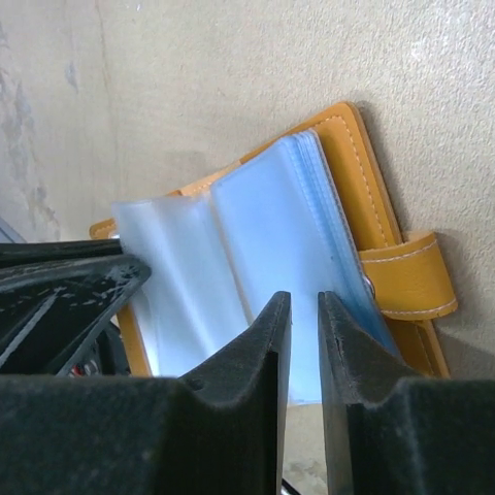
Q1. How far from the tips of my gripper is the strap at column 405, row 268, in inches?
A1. 1.6 in

